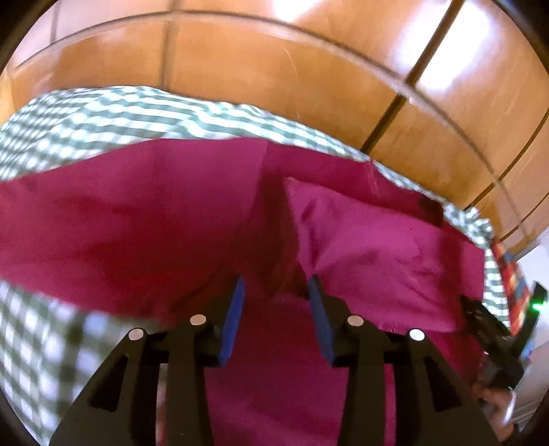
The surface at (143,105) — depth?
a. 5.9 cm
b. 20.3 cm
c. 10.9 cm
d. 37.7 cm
b
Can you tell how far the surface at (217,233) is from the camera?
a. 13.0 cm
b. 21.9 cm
a
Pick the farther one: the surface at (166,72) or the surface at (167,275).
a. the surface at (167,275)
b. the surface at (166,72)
b
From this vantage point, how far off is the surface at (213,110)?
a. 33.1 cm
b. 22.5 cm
b
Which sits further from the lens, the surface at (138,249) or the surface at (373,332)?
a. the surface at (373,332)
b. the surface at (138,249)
b
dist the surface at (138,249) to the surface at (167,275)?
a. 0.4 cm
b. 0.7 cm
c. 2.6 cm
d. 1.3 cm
c
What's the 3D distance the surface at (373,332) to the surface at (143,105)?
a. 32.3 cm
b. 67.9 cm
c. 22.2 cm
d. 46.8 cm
a
